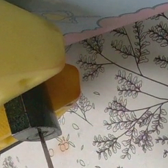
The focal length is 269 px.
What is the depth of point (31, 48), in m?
0.084
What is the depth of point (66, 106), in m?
0.123
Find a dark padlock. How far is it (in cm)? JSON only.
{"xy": [31, 120], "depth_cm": 9.3}
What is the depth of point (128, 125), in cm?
14.7
